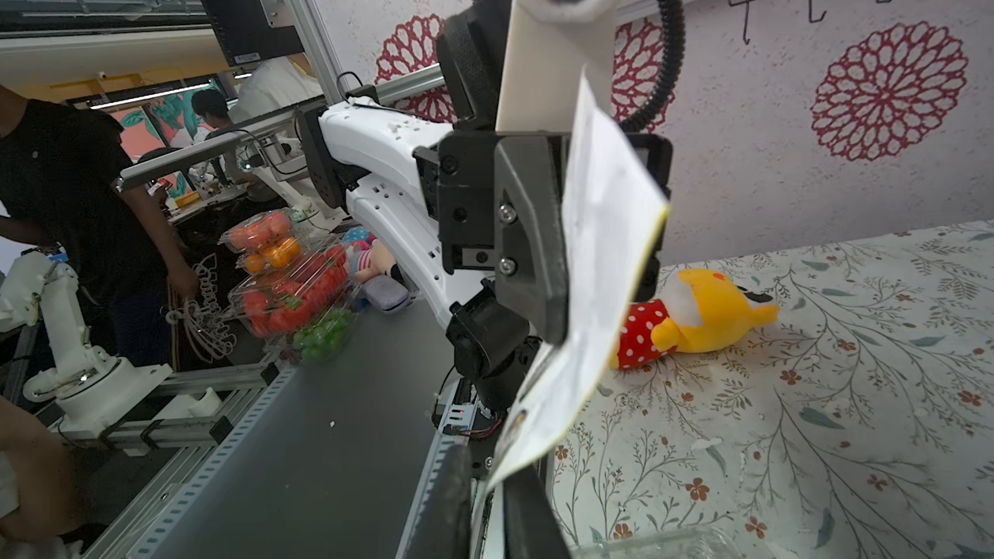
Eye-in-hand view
Operator: Distance of the green-and-blue fruit box at (x=714, y=557) from the gripper fingertips, in inches? Just the number.
Robot: 12.9
